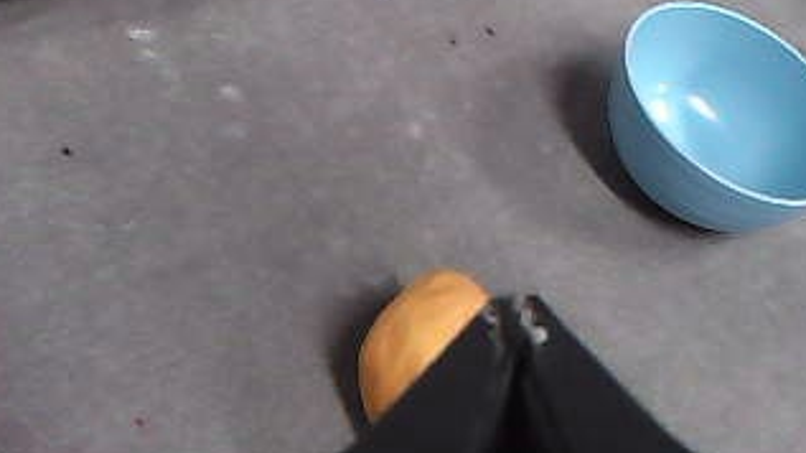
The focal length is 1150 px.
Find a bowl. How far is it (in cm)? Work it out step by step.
Location: (728, 118)
Endpoints: (666, 3), (775, 222)
Span in the image = √((775 − 666)² + (222 − 3)²) = 245 px
Real span ≈ 11.7 cm
Depth = focal length × real span ÷ span in the image = 1150 × 11.7 ÷ 245 = 54.9 cm
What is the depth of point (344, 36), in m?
0.526
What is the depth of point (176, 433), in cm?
37.7
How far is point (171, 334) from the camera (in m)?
0.398
